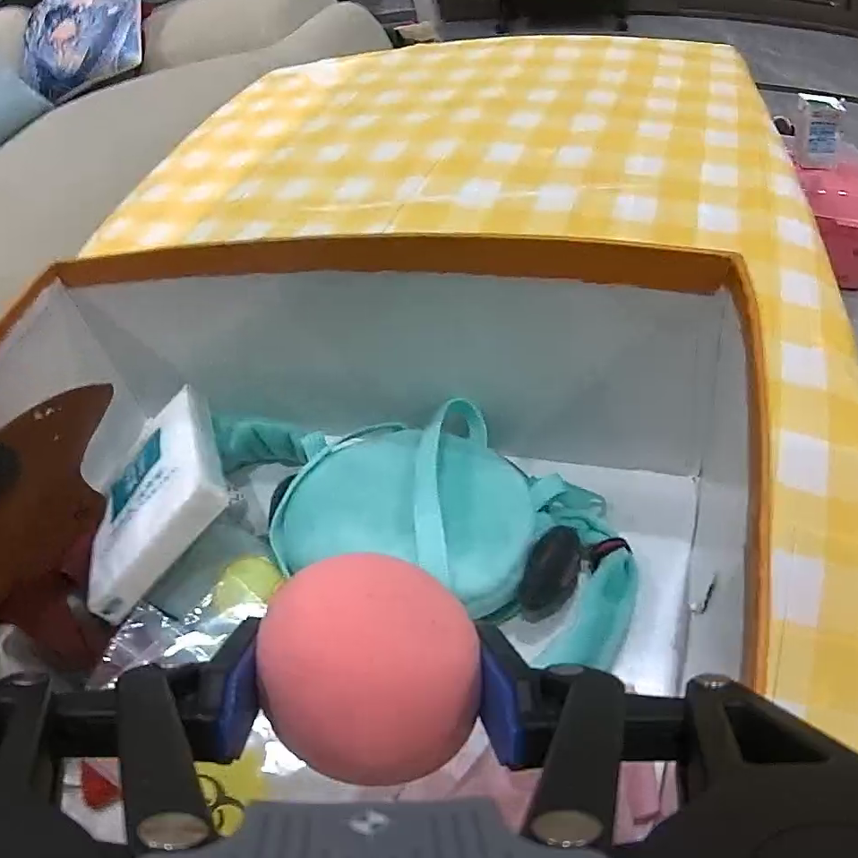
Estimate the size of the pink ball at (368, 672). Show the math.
True size ~ 4.8 cm
Opposite edges: (368, 553), (368, 785)
Size in pixels = 785 - 553 = 232 px
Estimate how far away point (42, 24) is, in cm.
100.1
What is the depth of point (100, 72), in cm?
99.1
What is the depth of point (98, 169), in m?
0.699
